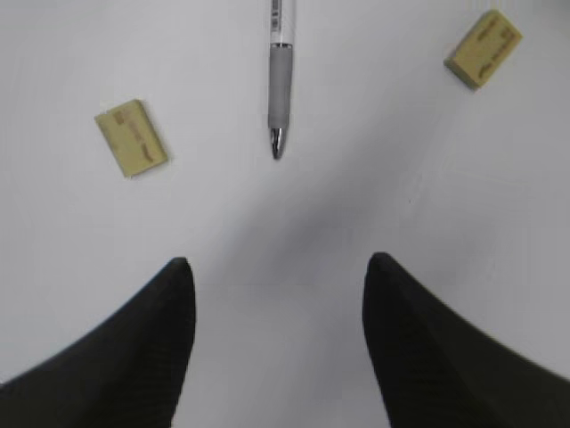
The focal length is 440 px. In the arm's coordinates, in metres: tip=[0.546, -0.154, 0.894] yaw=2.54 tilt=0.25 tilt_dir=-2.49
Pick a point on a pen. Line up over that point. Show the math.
Pen: at (280, 80)
Going straight down, the gripper lands at: (261, 206)
Gap right in the image: about 0.010 m
Gap up in the image: about 0.064 m
Image right, in the arm's axes = (cos(yaw), sin(yaw)) = (cos(2.54), sin(2.54)) = (-0.824, 0.566)
Image up, in the arm's axes = (-sin(yaw), cos(yaw)) = (-0.566, -0.824)
Move = gap right * image right + gap up * image up = 0.010 * (-0.824, 0.566) + 0.064 * (-0.566, -0.824) = (-0.044, -0.047) m
New position = tip + move = (0.546, -0.154) + (-0.044, -0.047) = (0.502, -0.201) m
Length of the move = sqrt((-0.044)^2 + (-0.047)^2) = 0.064 m
Lined up to begin with (within 0.02 m)? 0.064 >= 0.02, so no
